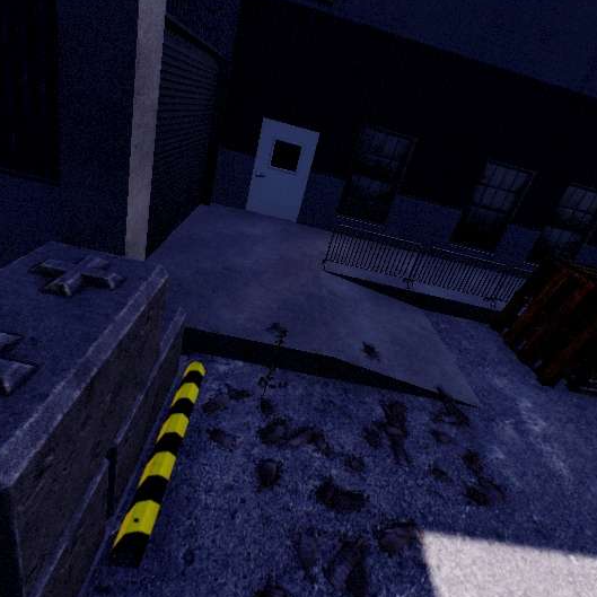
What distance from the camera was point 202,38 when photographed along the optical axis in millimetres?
5428

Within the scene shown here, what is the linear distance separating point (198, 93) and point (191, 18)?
1.98 meters

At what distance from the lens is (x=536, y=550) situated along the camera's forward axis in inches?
149

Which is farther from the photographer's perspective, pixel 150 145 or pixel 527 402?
pixel 527 402

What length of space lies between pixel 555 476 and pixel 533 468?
286 mm

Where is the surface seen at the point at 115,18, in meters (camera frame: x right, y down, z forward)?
(-1.62, -2.48, 3.06)

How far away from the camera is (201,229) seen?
8.00 meters

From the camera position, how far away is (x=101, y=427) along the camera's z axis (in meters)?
2.23

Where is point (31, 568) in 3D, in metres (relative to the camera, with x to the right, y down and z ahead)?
(-1.23, 1.23, 1.73)

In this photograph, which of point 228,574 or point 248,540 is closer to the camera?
point 228,574

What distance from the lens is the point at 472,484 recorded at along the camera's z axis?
428 cm

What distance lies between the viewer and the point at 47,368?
69.9 inches

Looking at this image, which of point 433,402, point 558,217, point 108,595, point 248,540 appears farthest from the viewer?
point 558,217

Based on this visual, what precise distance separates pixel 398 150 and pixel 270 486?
8787 mm

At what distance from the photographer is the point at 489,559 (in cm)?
357

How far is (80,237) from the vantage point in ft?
13.2

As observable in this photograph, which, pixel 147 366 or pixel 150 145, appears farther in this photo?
pixel 150 145

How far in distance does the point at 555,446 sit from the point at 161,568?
525 cm

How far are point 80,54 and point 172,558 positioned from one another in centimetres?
437

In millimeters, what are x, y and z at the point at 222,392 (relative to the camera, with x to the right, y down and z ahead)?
(-930, 1140, 4516)

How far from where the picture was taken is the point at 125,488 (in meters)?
3.36

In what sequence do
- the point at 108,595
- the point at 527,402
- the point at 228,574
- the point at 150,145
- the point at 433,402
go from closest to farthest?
1. the point at 108,595
2. the point at 228,574
3. the point at 150,145
4. the point at 433,402
5. the point at 527,402

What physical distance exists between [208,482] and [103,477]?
1.19 metres
